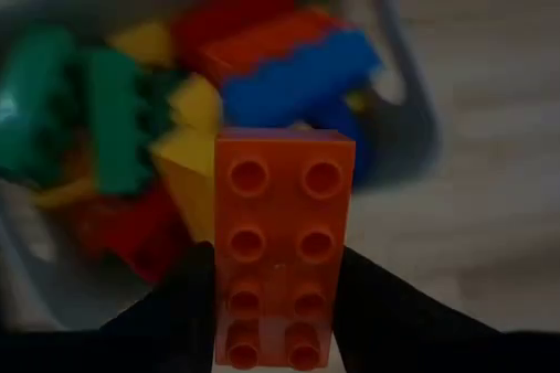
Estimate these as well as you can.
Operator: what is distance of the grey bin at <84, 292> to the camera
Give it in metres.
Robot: 0.162 metres
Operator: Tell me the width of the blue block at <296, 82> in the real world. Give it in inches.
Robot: 0.8 inches
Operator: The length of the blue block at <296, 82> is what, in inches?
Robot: 2.5 inches
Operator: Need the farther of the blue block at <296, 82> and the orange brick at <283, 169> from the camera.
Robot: The blue block
